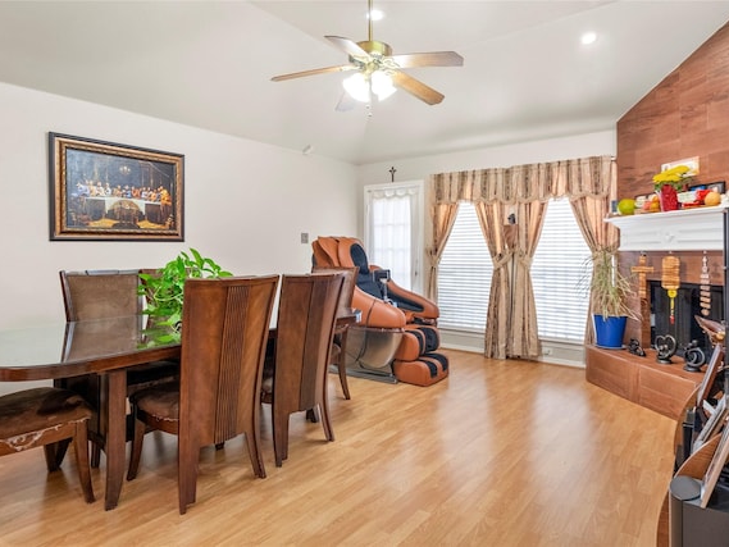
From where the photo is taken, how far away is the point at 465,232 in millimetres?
5776

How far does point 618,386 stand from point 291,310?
3.11m

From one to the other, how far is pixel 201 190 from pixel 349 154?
93.1 inches

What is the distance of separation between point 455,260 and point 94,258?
4059 mm

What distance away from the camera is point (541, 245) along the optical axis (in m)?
5.23

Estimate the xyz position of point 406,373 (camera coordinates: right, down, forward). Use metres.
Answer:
(0.41, 0.97, 4.35)

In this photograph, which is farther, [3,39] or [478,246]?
[478,246]

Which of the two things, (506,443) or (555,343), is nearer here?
(506,443)

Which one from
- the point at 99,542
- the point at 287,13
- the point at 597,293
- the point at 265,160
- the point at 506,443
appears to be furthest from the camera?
the point at 265,160

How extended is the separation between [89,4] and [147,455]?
3059mm

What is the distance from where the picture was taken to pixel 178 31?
3.55 m

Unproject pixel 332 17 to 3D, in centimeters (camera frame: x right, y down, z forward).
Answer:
(-26, -210, 369)

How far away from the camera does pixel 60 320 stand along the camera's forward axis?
12.1ft

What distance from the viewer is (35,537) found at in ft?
6.48

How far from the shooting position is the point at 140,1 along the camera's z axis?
3183mm

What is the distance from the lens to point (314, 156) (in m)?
6.07

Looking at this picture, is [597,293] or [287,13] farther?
[597,293]

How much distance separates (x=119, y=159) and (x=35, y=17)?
121 centimetres

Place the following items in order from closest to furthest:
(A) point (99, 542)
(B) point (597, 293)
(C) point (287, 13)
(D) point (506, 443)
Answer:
1. (A) point (99, 542)
2. (D) point (506, 443)
3. (C) point (287, 13)
4. (B) point (597, 293)

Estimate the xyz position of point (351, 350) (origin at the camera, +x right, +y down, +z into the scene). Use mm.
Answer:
(-134, 799, 4664)

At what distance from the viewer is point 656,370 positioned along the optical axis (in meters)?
3.64

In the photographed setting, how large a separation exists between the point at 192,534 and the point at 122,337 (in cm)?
107

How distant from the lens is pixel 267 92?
15.2 feet
